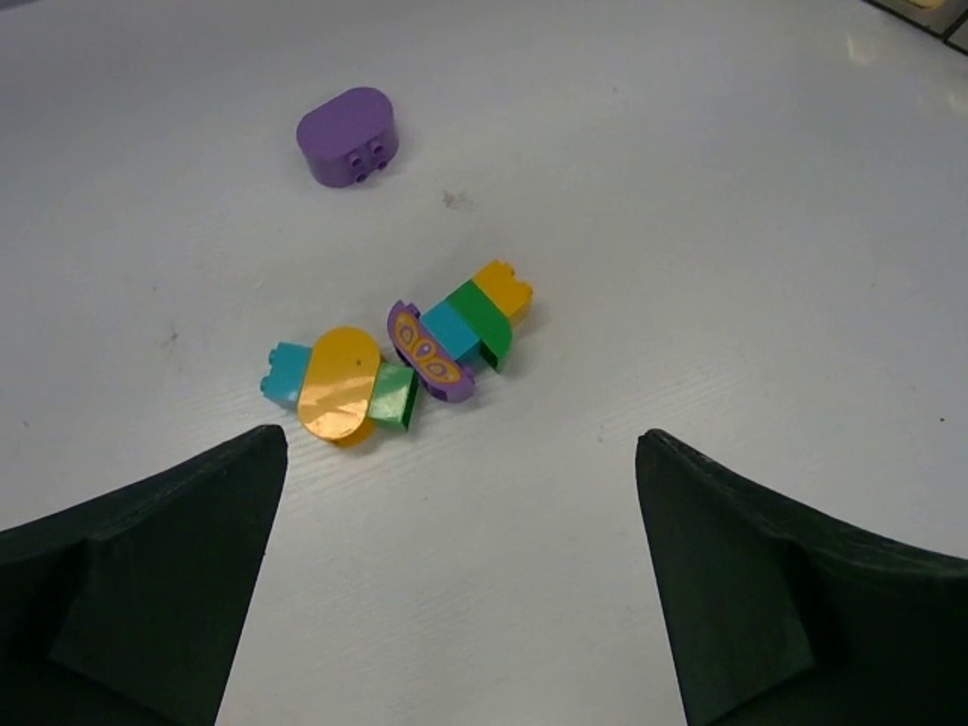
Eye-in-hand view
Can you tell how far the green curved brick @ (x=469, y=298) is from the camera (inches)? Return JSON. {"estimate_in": 13.0}
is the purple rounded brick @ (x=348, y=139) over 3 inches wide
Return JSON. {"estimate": false}
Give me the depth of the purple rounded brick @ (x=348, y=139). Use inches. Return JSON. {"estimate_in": 14.0}
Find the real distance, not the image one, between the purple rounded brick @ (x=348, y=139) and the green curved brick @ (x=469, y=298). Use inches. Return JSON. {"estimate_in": 4.9}
